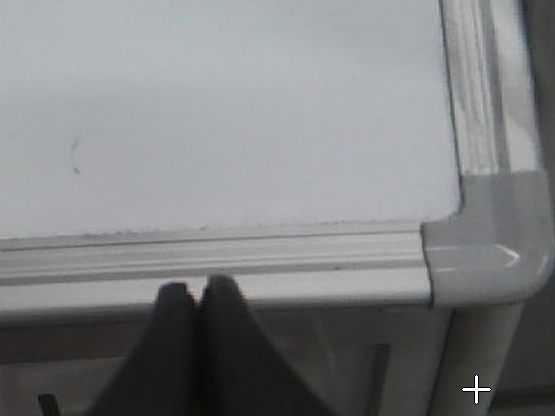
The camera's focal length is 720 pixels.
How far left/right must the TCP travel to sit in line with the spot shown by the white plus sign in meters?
0.096 m to the right, more or less.
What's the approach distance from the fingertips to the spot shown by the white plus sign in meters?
Close to 0.105 m.
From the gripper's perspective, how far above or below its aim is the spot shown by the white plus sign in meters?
Jog 0.099 m down.
